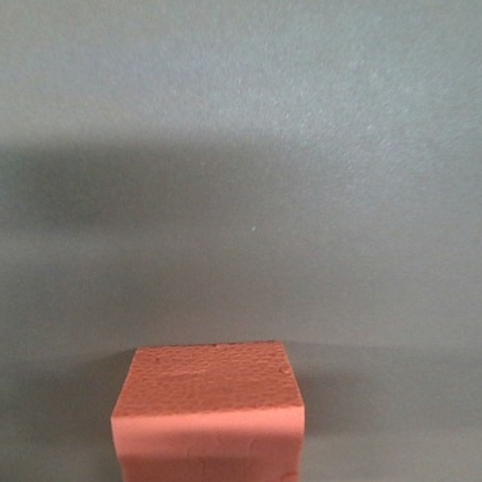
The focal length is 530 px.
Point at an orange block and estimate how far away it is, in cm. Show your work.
Position in the image: (210, 414)
Endpoints: (121, 463), (299, 454)
Span in the image = sqrt((299 - 121)^2 + (463 - 454)^2) = 178 px
Actual span: about 5.7 cm
Depth = focal length * actual span / span in the image = 530 * 5.7 / 178 = 17.0 cm
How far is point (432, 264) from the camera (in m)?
0.210
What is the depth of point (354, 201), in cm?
20.1
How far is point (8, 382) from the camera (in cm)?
22.2
